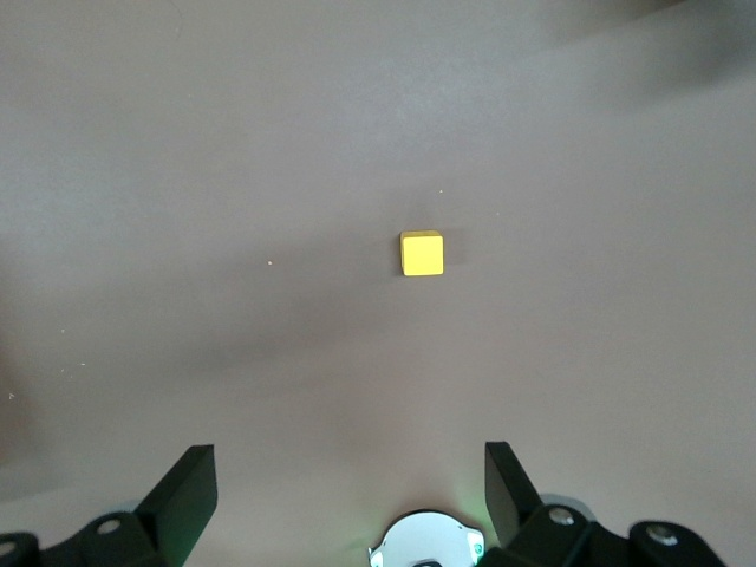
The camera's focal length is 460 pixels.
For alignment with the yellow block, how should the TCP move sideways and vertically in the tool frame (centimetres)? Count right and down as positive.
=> (6.4, -6.2)
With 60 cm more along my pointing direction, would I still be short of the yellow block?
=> No.
